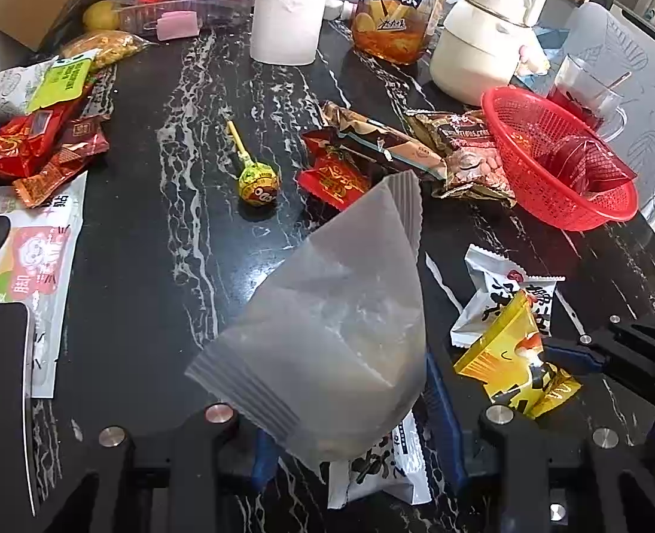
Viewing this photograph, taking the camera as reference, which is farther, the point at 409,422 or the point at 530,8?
the point at 530,8

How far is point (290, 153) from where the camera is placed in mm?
273

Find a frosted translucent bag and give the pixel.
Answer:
(339,324)

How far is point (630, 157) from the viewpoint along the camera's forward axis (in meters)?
0.496

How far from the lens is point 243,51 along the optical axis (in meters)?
0.363

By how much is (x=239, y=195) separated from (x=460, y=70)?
27.7 cm

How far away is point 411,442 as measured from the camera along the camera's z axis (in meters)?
0.165

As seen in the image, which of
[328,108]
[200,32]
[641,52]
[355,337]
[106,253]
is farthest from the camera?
[641,52]

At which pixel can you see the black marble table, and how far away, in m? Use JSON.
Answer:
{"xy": [165, 217], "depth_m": 0.220}

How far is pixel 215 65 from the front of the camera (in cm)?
33.6

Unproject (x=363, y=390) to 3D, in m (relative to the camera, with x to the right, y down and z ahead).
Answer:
(0.008, 0.030, 0.085)

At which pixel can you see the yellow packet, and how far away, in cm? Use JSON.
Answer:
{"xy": [507, 359], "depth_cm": 16.1}

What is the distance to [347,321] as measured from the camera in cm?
8.3

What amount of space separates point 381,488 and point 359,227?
4.34 inches

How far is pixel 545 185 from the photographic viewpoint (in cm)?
23.2

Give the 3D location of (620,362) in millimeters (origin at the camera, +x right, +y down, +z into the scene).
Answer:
(150, 52, 141)

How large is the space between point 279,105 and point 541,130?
0.922ft

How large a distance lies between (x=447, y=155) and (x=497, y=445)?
0.232m

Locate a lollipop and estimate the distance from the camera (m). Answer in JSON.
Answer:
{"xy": [258, 186], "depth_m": 0.220}

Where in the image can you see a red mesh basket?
(543, 199)

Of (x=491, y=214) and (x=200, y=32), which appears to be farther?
(x=200, y=32)

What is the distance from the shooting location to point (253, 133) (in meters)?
0.280
